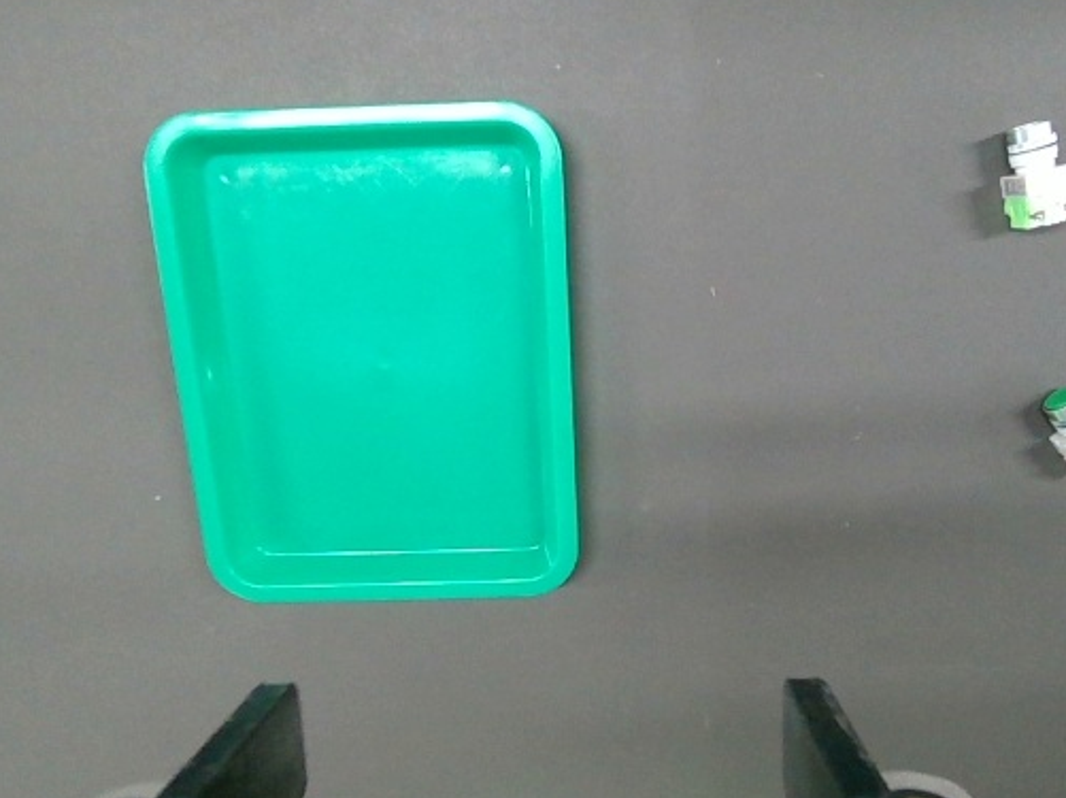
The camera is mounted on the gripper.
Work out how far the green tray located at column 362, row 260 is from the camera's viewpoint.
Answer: The estimated depth of the green tray located at column 362, row 260 from the camera is 55.6 centimeters.
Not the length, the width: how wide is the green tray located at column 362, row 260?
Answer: The width across the green tray located at column 362, row 260 works out to 26.3 centimeters.
